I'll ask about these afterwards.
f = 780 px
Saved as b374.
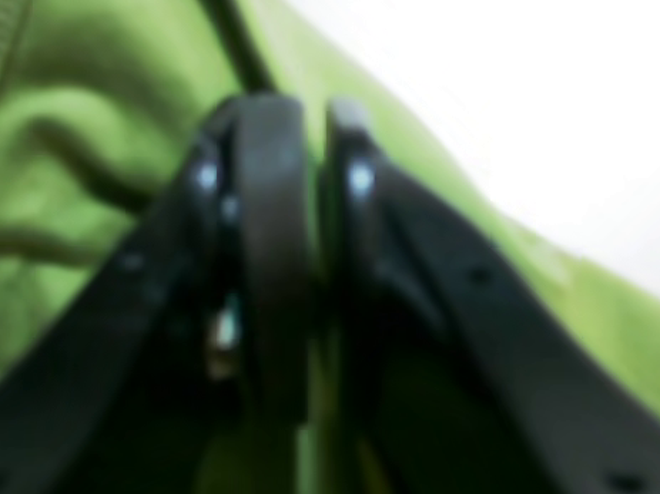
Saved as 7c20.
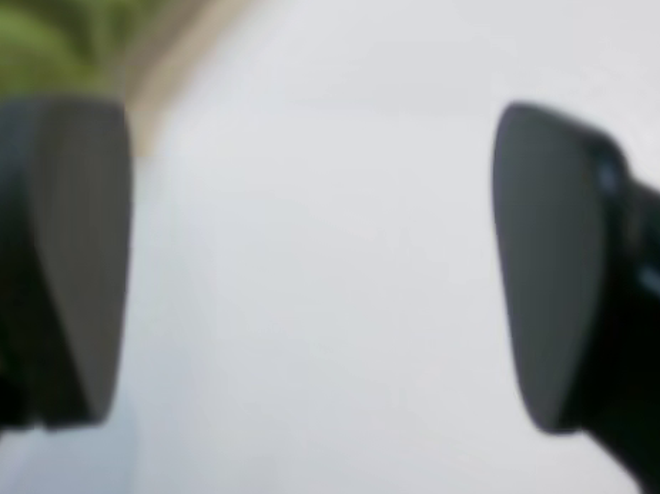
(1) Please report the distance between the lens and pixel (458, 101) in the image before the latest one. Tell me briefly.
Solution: The depth is 0.161 m.
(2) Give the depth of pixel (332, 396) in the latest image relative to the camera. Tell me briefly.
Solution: The camera is 0.190 m from pixel (332, 396) in the latest image.
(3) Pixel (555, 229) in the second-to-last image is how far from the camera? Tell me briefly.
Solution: Approximately 0.151 m.
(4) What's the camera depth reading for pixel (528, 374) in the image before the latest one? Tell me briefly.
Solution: It's 0.070 m away.
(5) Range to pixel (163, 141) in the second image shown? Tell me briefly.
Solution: Maybe 0.193 m.
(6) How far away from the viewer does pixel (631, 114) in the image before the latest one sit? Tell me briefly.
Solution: Somewhere near 0.155 m.
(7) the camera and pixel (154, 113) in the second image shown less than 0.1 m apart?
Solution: nope
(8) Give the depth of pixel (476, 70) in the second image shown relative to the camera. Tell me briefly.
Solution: Estimated at 0.212 m.
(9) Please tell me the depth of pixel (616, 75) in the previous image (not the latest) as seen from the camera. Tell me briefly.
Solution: The depth is 0.158 m.
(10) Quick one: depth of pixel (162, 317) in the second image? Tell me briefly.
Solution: The camera is 0.186 m from pixel (162, 317) in the second image.
